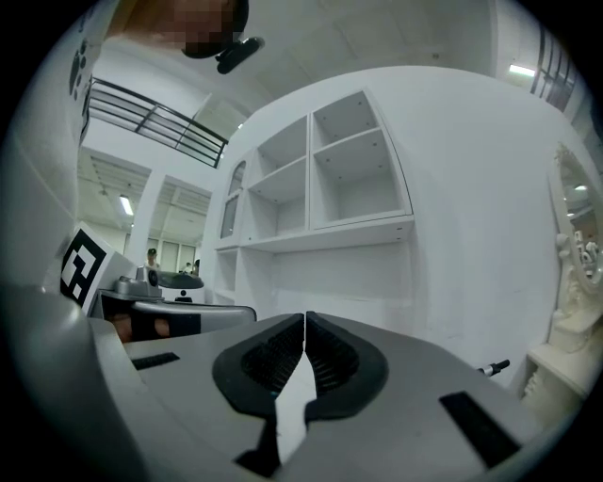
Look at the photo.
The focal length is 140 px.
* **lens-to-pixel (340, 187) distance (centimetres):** 79
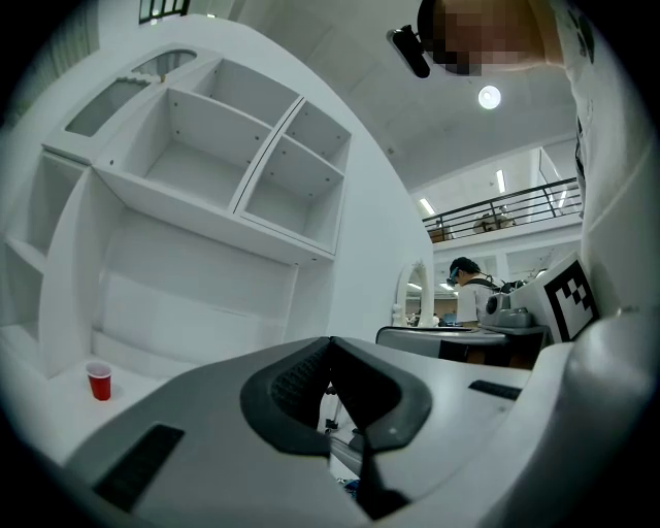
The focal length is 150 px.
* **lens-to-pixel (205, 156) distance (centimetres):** 53
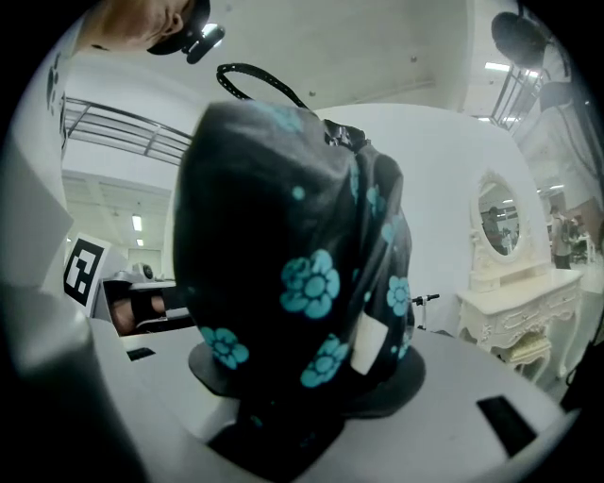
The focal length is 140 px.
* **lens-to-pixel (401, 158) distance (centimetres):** 114
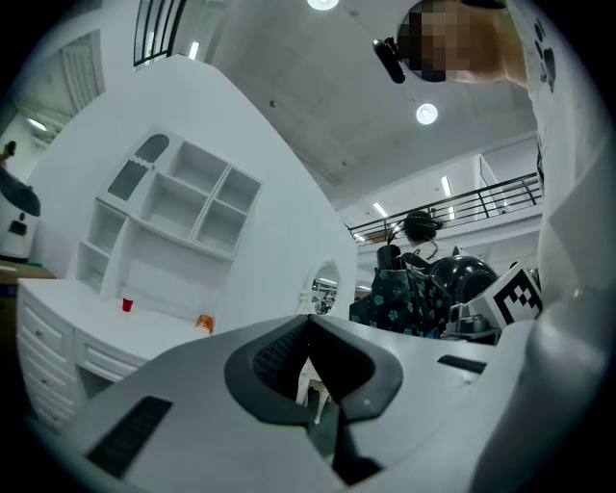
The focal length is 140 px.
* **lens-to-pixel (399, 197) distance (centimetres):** 516
